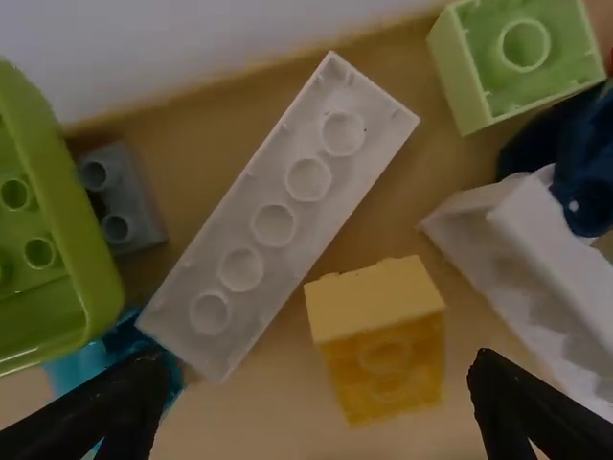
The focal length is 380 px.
- What is the range offset of pixel (410,426) behind the light green brick at pixel (522,57)? Use millimeters. Leave out the unit.
= 27
- Estimate the distance from the camera to pixel (139,327). Use millimeters. Leave out the unit.
= 107
- Straight-line distance, the light green brick at pixel (522,57) to the long white brick at pixel (273,220)? Use millimeters. Leave out the unit.
= 80
- how far the yellow brick at pixel (388,359) from pixel (239,22)
Use millimeters. Leave out the unit.
= 110
- How far back from the lens is the yellow brick at pixel (388,359)? Use millimeters. Leave out the unit.
= 98
- Tell me the distance from the camera to the long white brick at pixel (273,220). Use millimeters. Leave out the unit.
= 108
- Checking: how far is pixel (342,341) from my camera right now? Use millimeters. Leave out the unit.
= 89
